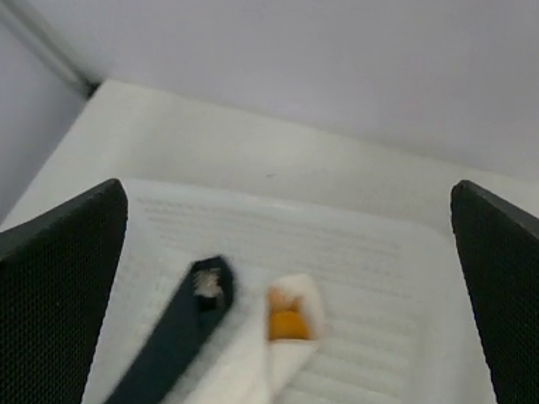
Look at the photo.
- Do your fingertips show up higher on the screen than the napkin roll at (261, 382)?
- Yes.
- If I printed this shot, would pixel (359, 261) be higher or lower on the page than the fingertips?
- Lower.
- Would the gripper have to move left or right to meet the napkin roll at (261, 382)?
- Left.
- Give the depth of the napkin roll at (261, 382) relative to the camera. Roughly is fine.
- Roughly 18in.
